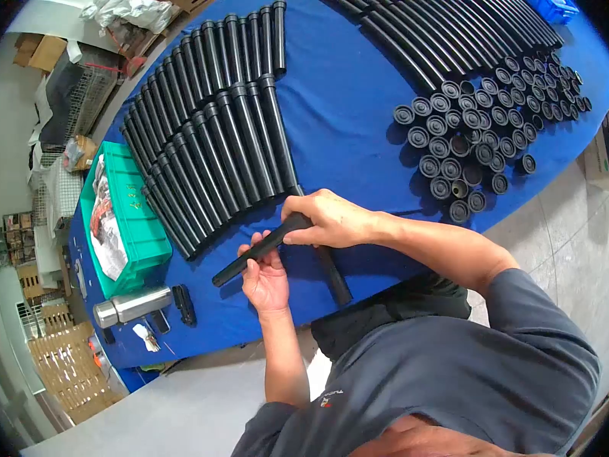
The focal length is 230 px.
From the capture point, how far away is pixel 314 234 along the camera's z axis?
31.9 cm

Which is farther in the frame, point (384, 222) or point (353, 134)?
point (353, 134)

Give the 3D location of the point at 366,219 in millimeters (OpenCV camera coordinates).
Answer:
(83, -11, 302)

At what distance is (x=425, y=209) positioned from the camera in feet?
1.129

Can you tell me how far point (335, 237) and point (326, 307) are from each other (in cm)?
17.5

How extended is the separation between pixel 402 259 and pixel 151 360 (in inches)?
39.29

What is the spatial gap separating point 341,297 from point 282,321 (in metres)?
0.118

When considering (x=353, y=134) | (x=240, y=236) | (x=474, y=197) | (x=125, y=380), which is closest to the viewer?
(x=474, y=197)

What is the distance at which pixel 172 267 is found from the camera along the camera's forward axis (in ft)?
1.778

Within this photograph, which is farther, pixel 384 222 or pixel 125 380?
pixel 125 380

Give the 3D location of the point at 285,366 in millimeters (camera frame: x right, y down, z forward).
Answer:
(-35, 260, 382)

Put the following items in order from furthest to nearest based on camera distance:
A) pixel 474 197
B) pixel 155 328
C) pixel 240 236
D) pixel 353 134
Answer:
pixel 155 328, pixel 240 236, pixel 353 134, pixel 474 197

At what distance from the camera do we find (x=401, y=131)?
1.154 feet

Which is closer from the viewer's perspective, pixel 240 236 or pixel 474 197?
pixel 474 197

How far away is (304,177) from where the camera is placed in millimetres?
405

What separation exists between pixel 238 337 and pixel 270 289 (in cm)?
21.5

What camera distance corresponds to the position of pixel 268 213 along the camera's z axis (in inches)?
16.96

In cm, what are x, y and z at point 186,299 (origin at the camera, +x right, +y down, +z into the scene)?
(-30.4, 18.4, 52.6)

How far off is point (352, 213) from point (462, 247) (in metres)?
0.163

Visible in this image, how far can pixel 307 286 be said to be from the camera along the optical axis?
1.371ft

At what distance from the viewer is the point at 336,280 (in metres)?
0.392

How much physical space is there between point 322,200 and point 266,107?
0.246 meters

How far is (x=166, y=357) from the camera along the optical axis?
636 mm
